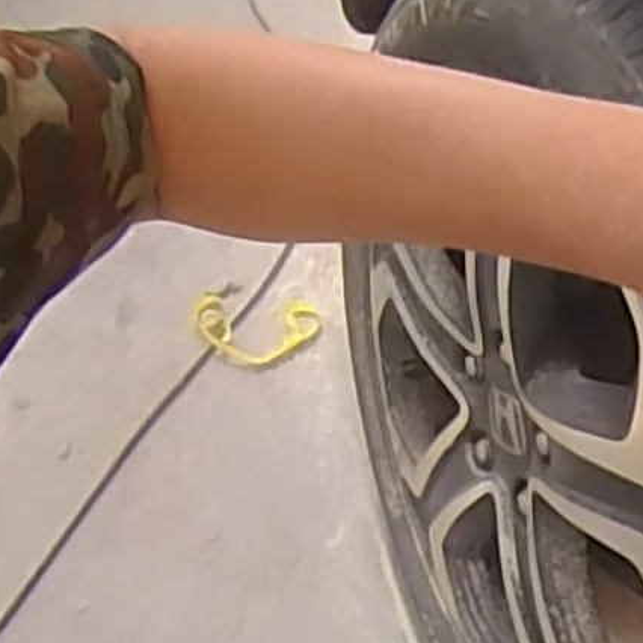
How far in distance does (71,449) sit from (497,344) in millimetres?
506

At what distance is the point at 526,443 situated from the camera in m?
0.70

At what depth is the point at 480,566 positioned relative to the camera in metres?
0.83

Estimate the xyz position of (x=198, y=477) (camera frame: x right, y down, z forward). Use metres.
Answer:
(-0.123, 0.156, 1.034)

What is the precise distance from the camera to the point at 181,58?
402mm

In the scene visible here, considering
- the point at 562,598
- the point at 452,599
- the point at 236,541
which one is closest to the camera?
the point at 562,598

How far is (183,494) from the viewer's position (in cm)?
102.1

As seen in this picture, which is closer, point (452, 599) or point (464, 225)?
point (464, 225)

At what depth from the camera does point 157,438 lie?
105.3 cm

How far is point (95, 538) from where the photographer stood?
0.99m

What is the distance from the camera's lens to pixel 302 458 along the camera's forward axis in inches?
41.26

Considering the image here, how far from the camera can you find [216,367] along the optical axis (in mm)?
1102

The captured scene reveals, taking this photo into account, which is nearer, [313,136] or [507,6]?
[313,136]

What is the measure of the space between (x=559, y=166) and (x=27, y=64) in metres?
0.19

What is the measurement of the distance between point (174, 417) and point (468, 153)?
0.75 meters

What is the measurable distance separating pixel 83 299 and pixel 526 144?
0.89m

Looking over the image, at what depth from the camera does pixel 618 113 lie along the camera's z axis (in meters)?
0.35

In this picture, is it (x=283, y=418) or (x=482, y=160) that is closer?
(x=482, y=160)

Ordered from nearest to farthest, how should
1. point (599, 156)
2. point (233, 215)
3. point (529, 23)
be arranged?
point (599, 156), point (233, 215), point (529, 23)

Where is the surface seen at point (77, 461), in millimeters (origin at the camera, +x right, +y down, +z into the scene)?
(-245, 140, 1030)

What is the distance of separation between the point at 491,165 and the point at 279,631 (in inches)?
27.33

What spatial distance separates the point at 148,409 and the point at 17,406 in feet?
0.45

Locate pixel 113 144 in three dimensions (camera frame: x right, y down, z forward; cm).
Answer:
(-7.8, -6.7, 38.8)
